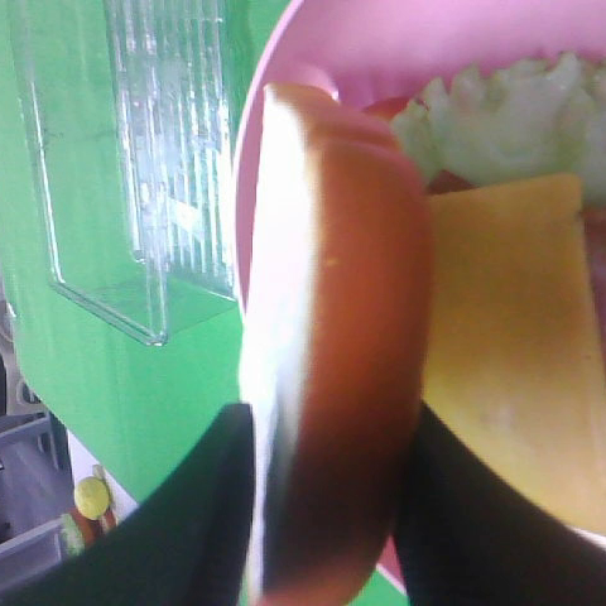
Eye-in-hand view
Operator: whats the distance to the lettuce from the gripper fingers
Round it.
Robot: around 9 centimetres
